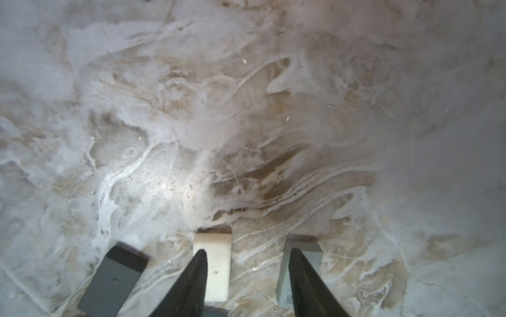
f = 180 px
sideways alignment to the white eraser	2 cm left
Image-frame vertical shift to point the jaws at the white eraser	down
